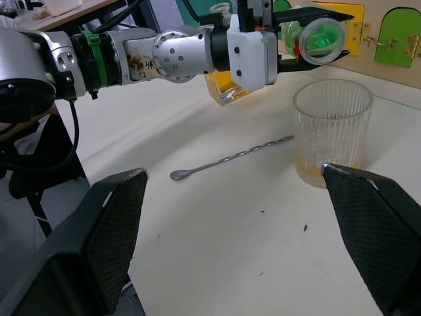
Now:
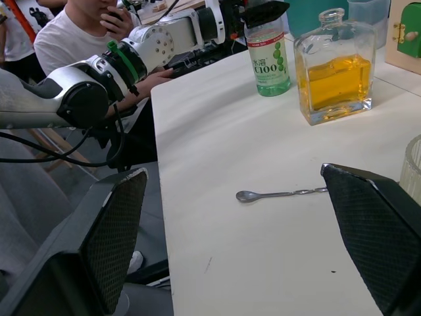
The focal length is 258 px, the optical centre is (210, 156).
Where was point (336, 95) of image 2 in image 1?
hidden
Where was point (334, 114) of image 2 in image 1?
[238, 94]
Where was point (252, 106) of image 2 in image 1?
[167, 99]
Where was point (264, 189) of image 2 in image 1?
[194, 164]
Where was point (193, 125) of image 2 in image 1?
[111, 125]
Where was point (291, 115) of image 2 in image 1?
[203, 101]
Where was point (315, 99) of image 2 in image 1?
[221, 83]
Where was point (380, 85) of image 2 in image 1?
hidden
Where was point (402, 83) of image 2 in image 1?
hidden
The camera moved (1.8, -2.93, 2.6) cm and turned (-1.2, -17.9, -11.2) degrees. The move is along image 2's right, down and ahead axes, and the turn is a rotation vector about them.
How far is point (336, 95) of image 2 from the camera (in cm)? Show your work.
Same point in image 1: hidden, so can't triangulate
Estimated depth ≈ 35.3 cm
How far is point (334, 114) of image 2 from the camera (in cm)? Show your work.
Same point in image 1: (238, 94)
Lens distortion: small
Without the rotation = (238, 94) rotated by (1.2, 17.9, 11.2) degrees = (339, 98)
Shift in y = 98 − 114 = -16 px
Pixels from centre = 98 − 156 = -58 px
Depth = (focal length × move down − pixels from centre × move ahead) / shift = (258 × (-2.93) − (-58) × 2.6) / (-16) = (-755.94 − (-150.8)) / (-16) = -605.14 / (-16) = 37.8 cm
